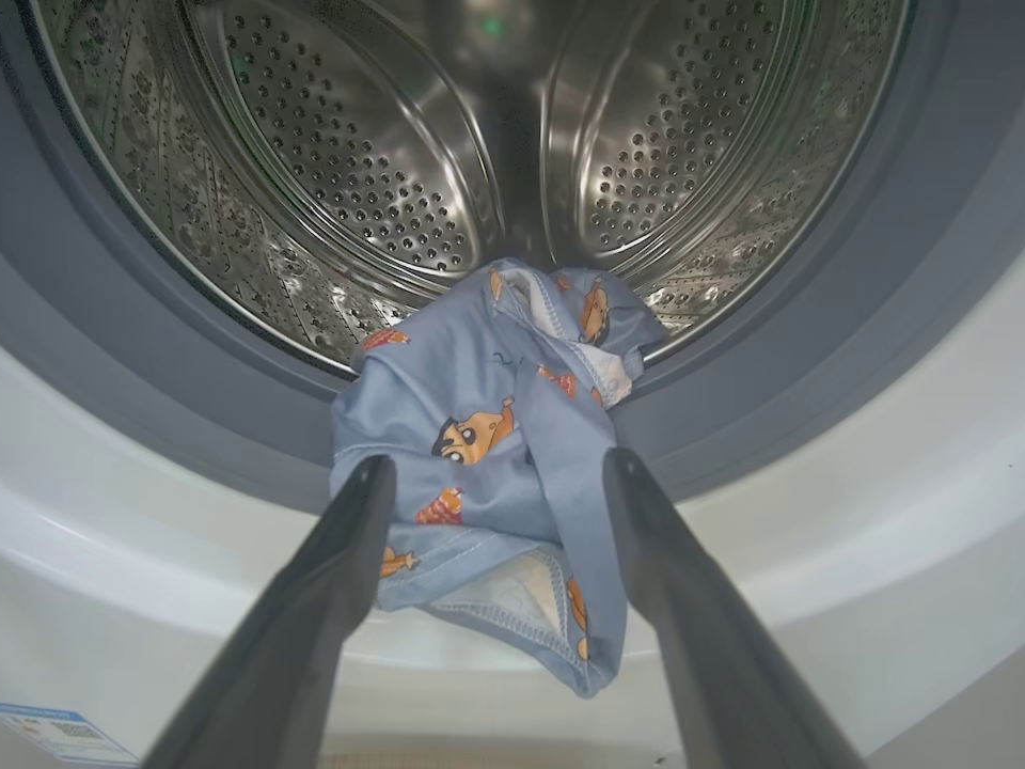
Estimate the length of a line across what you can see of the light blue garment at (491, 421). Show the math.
Physical size ~ 16.7 cm
Edges: (464, 625), (514, 259)
Size in the image = sqrt((514 - 464)**2 + (625 - 259)**2) = 369 px
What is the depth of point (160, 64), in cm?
38.8
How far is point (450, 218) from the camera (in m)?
0.52
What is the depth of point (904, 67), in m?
0.17
